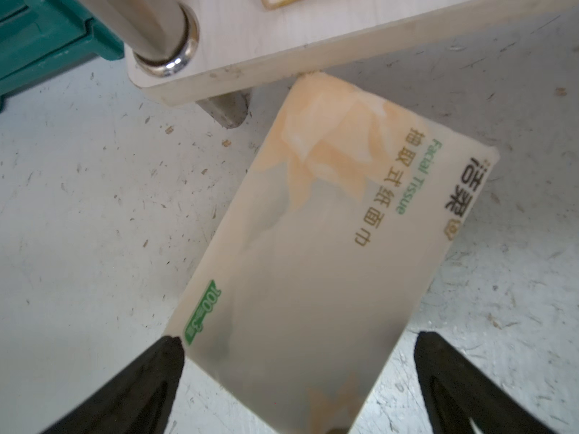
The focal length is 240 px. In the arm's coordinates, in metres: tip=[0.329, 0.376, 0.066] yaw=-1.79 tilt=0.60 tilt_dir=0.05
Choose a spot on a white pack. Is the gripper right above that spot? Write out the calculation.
White pack: at (317, 245)
Spot straight below the gripper: (294, 350)
Offset right in the picture ≈ 0.010 m
Offset up in the picture ≈ 0.038 m
Picture right, in the arm's axes = (cos(yaw), sin(yaw)) = (cos(-1.79), sin(-1.79)) = (-0.217, -0.976)
Picture up, in the arm's axes = (-sin(yaw), cos(yaw)) = (0.976, -0.217)
Move = offset right × picture right + offset up × picture up = 0.010 × (-0.217, -0.976) + 0.038 × (0.976, -0.217) = (0.035, -0.018) m
Target = tip + move = (0.329, 0.376) + (0.035, -0.018) = (0.364, 0.358) m
Length of the move = √(0.035² + (-0.018)²) = 0.039 m
Lined up (within 0.02 m)? 0.039 ≥ 0.02, so no
